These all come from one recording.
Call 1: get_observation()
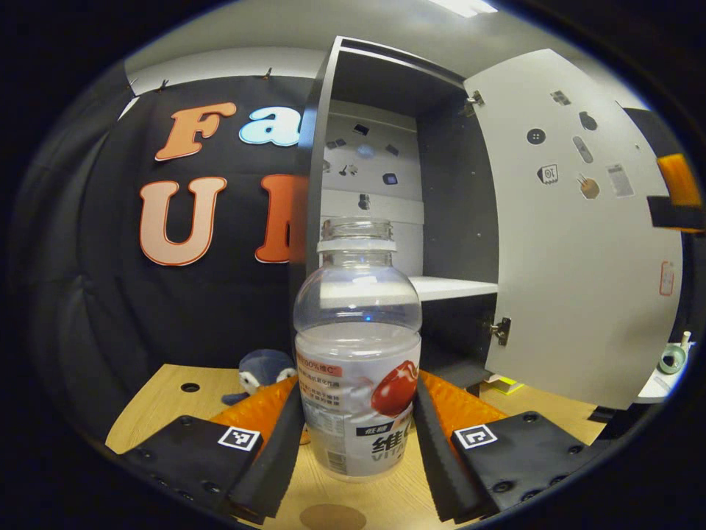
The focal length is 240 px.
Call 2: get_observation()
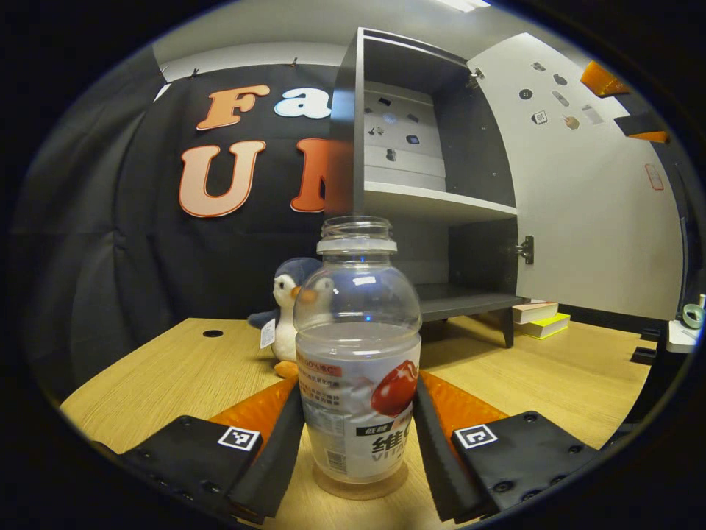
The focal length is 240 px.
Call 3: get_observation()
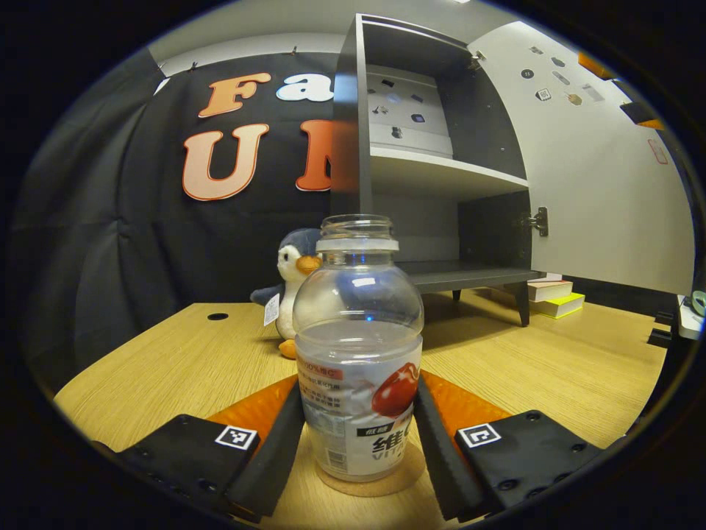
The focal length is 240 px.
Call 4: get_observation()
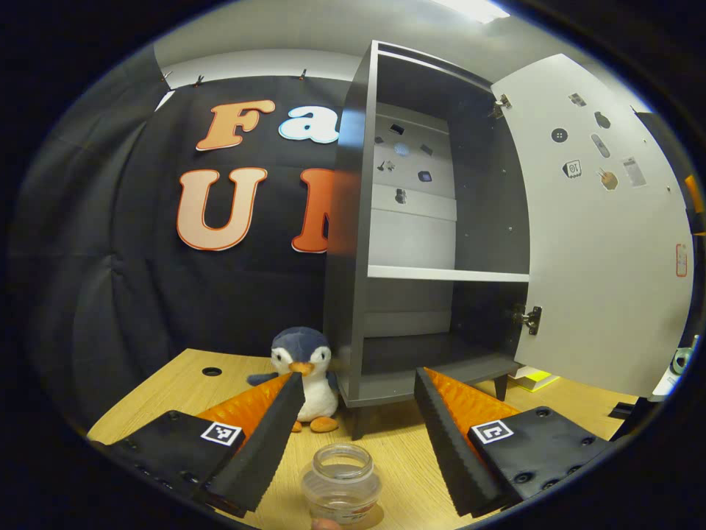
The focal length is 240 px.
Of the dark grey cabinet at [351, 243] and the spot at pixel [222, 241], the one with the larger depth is the spot at pixel [222, 241].
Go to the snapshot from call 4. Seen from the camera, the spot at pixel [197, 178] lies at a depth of 63.3 centimetres.
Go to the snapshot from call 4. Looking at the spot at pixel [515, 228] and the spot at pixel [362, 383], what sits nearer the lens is the spot at pixel [362, 383].
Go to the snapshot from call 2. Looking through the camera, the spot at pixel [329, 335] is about 9.6 centimetres away.
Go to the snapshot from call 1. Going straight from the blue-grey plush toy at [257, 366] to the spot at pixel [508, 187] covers 56.3 centimetres.
